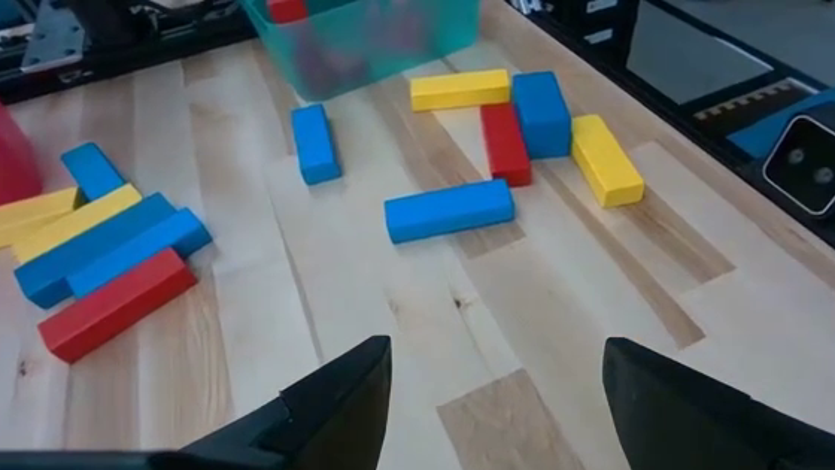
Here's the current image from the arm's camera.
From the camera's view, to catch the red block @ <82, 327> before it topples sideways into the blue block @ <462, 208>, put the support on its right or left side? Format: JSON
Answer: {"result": "right"}
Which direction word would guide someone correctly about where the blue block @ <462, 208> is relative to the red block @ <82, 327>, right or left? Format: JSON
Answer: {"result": "right"}
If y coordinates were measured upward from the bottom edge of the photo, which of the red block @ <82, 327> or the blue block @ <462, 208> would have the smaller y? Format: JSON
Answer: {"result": "the red block"}
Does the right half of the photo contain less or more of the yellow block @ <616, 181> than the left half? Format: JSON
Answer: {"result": "more"}
